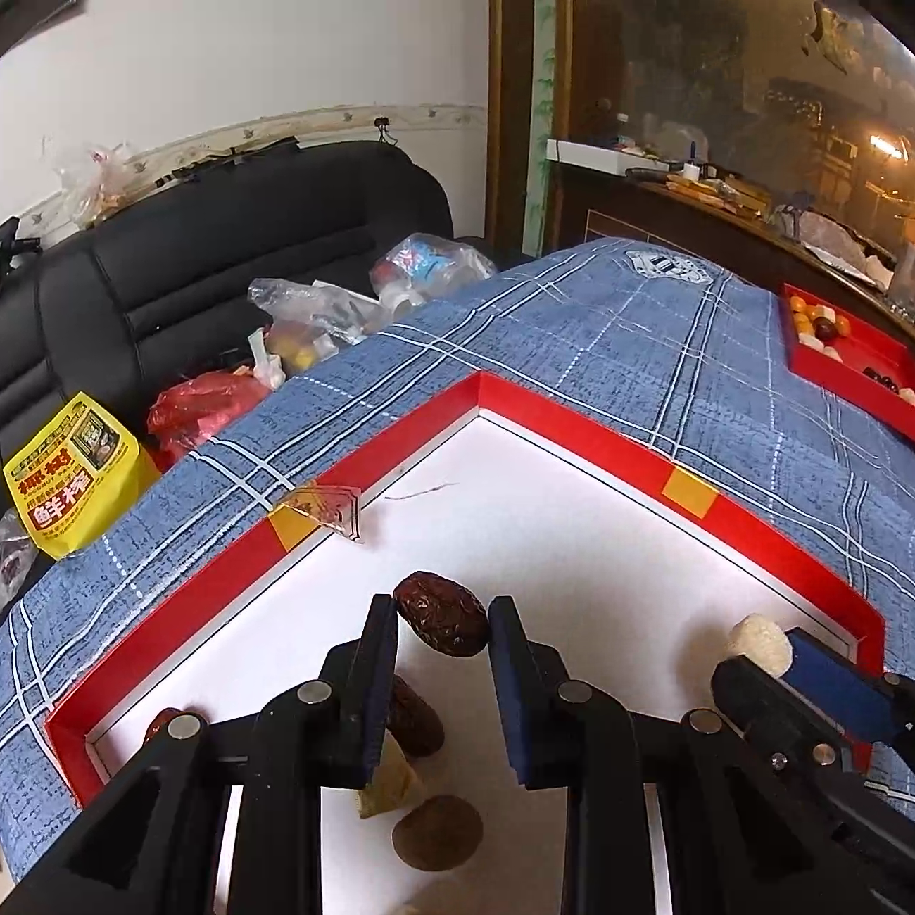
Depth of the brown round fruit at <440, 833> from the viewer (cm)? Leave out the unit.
9.2
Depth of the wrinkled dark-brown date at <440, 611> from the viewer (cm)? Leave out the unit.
11.4
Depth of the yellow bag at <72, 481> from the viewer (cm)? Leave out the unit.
48.9
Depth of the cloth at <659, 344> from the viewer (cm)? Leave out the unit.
30.4
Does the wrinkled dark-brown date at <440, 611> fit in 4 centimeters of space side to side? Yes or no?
Yes.
